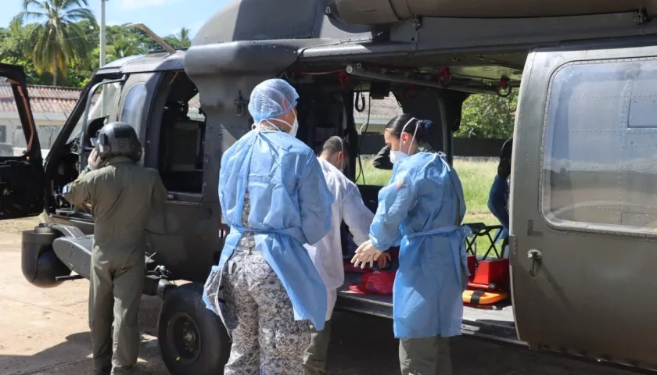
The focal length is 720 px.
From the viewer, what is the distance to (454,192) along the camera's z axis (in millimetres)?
4227

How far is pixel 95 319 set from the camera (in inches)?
207

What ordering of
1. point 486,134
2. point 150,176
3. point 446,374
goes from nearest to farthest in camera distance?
point 446,374, point 150,176, point 486,134

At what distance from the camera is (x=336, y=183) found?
4.91 meters

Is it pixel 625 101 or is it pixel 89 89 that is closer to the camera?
pixel 625 101

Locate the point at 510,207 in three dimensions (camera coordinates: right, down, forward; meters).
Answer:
(1.01, 0.11, 3.99)

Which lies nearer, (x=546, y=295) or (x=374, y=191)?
(x=546, y=295)

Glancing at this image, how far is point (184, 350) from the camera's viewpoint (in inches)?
211

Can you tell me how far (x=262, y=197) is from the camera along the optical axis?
11.2ft

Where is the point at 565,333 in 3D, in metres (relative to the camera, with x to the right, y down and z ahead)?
(1.28, 0.79, 3.89)

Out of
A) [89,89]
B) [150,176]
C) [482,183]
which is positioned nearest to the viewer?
[150,176]

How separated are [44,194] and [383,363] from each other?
3391 millimetres

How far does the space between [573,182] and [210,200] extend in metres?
2.69

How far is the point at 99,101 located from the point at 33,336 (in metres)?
2.23

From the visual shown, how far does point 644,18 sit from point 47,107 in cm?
2930

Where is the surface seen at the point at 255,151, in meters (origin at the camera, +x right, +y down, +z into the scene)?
(-0.35, -0.17, 3.48)

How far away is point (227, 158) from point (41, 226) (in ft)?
11.1

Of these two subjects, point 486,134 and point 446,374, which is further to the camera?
point 486,134

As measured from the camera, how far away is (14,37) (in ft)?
157

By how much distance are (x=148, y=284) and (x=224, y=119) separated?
1460mm

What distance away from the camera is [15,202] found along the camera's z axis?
20.5 feet

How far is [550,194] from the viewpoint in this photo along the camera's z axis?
3838mm

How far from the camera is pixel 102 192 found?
5047 millimetres
